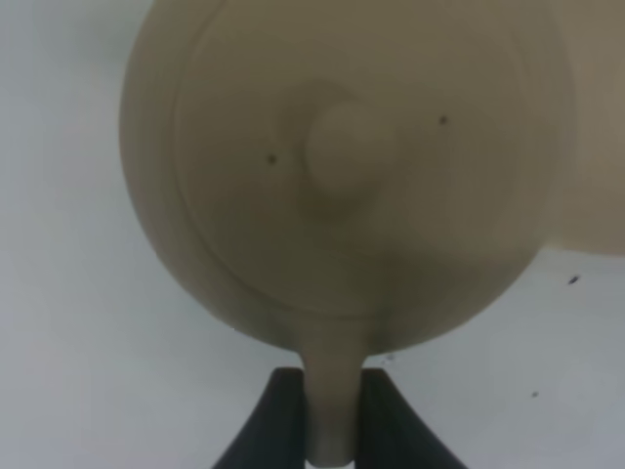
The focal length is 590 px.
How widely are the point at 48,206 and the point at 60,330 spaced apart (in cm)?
8.6

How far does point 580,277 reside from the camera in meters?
0.241

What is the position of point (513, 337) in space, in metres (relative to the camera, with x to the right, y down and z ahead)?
(0.092, 0.048, 0.271)

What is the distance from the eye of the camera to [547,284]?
0.814 feet

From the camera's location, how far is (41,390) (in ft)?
1.144

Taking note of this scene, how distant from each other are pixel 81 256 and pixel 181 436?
15.0 cm

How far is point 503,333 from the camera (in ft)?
0.892

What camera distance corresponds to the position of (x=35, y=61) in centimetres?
23.0

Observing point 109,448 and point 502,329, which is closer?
point 502,329

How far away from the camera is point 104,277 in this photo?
0.300 metres

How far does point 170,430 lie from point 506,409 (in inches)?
8.10

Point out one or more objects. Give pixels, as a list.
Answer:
- loop handle [332,414]

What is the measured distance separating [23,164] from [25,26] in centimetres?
6.4

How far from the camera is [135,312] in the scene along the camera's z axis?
0.311 m

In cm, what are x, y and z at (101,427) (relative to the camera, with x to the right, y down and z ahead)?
(-12.7, 11.8, 36.2)

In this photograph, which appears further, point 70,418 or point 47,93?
point 70,418

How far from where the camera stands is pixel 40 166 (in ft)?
0.855
